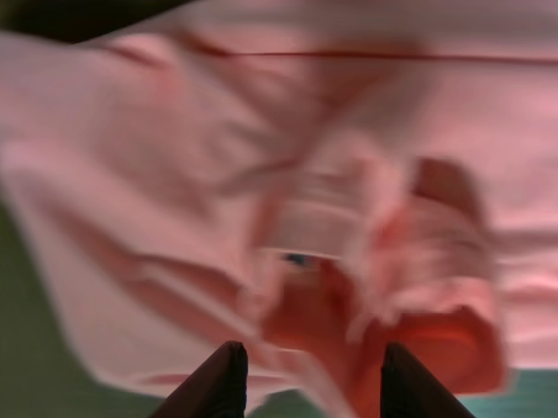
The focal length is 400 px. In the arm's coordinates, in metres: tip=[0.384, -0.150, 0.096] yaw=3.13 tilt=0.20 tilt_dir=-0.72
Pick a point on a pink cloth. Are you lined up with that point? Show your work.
Pink cloth: pixel (211, 141)
Spot straight below the gripper: (337, 232)
Error right in the image ≈ -0.057 m
Error up in the image ≈ 0.038 m
Image right, in the arm's axes = (cos(yaw), sin(yaw)) = (cos(3.13), sin(3.13)) = (-1.000, 0.012)
Image up, in the arm's axes = (-sin(yaw), cos(yaw)) = (-0.012, -1.000)
Move = error right * image right + error up * image up = -0.057 * (-1.000, 0.012) + 0.038 * (-0.012, -1.000) = (0.057, -0.039) m
Goal = tip + move = (0.384, -0.150) + (0.057, -0.039) = (0.441, -0.189) m
Length of the move = sqrt(0.057^2 + (-0.039)^2) = 0.069 m
Lined up (within 0.02 m)? 0.069 >= 0.02, so no
